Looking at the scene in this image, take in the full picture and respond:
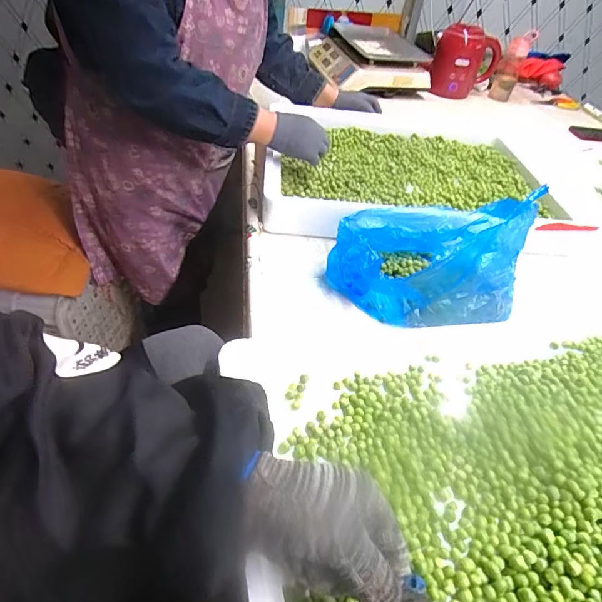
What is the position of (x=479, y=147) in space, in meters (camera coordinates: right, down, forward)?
(0.417, -0.358, 0.969)

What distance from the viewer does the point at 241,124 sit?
656 millimetres

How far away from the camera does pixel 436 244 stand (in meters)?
0.66

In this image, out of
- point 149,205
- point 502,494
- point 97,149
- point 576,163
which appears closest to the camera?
point 502,494

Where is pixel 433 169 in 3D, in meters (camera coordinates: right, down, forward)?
(0.279, -0.275, 0.870)

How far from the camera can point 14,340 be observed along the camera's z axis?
27.3 cm

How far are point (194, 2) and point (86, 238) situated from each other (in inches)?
20.97

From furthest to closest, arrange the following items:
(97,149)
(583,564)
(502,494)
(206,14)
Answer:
(97,149)
(206,14)
(502,494)
(583,564)

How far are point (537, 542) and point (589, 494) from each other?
2.79 inches

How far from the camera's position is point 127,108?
660mm

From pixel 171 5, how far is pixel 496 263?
538 millimetres

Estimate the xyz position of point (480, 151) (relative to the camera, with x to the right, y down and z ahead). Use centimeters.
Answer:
(41.4, -34.4, 95.6)

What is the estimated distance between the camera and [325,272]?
0.63 metres

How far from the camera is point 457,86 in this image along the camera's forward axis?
125.0cm

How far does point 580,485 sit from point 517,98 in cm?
134.5

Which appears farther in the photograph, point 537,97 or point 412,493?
point 537,97

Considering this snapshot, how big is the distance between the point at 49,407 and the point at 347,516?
203 millimetres

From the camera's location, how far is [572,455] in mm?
403

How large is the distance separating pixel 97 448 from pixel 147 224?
661 mm

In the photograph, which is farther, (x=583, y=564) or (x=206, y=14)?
(x=206, y=14)

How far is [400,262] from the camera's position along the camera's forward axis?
2.151 ft

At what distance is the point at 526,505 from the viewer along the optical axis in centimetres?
37.1
